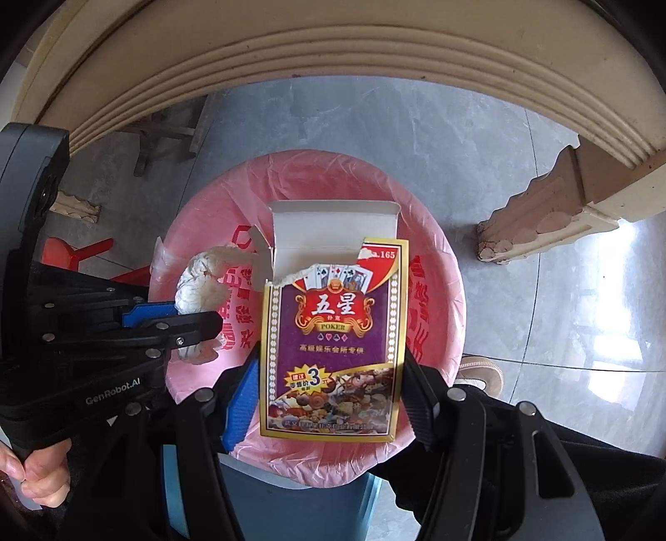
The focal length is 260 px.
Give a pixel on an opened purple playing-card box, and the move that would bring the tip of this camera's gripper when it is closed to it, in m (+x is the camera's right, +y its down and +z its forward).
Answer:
(333, 337), offset (0.000, -0.014, -0.032)

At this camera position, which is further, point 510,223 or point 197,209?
point 510,223

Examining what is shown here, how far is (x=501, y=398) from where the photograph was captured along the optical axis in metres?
0.365

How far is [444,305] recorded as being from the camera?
0.155m

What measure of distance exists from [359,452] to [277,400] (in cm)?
10.5

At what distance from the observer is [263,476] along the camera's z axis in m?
0.236

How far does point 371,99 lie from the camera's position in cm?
45.7

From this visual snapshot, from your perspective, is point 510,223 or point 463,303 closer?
point 463,303

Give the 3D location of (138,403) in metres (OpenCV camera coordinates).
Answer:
(-0.066, 0.042, 0.062)

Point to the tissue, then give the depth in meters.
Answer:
(200,287), 0.144 meters

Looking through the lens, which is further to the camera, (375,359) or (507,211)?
(507,211)

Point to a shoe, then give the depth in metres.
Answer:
(478, 371), 0.330 metres

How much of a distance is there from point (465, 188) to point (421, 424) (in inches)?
18.18

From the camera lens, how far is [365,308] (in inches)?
3.85

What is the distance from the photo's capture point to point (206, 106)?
1.669 ft

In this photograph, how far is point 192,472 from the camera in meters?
0.041

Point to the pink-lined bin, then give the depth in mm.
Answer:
(437, 266), 157 mm

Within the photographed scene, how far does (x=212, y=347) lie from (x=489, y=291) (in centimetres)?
43.1

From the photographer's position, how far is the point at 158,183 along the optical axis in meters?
0.547

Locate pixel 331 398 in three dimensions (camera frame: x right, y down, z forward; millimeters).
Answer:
(1, 47, 95)

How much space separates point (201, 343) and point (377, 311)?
4.57 inches
